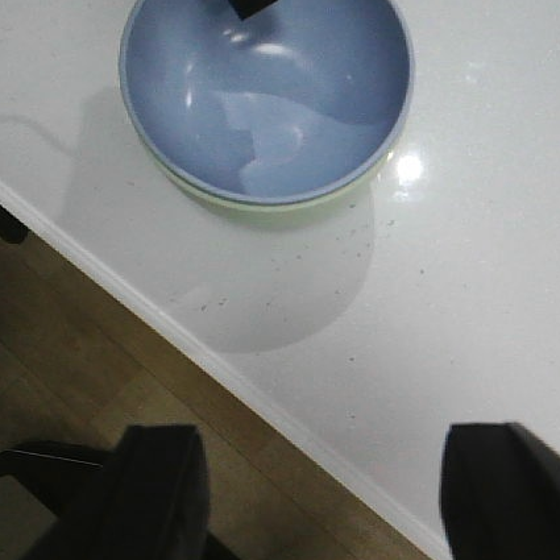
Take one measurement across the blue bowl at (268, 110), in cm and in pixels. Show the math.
Real size ≈ 12.9 cm
Edges: (125, 103), (406, 103)
Size in the image = 406 - 125 = 281 px
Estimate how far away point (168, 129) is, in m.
0.325
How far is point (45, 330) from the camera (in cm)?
117.8
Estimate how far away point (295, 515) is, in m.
1.062
